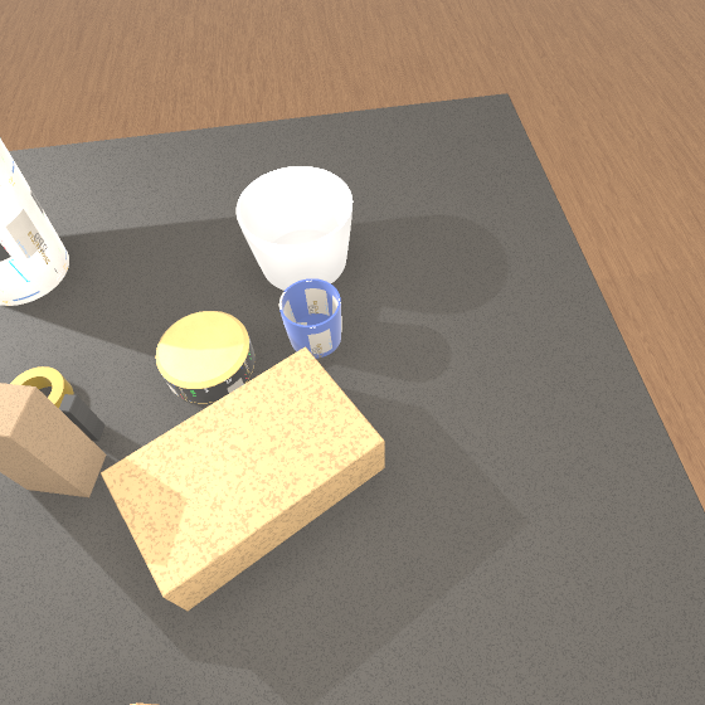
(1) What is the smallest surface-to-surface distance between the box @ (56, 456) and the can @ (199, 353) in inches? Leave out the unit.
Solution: 3.0
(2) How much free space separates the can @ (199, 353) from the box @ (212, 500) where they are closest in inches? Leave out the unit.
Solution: 1.2
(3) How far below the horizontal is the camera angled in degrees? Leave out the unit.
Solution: 57
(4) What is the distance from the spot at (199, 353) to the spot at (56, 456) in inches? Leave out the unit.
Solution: 5.6
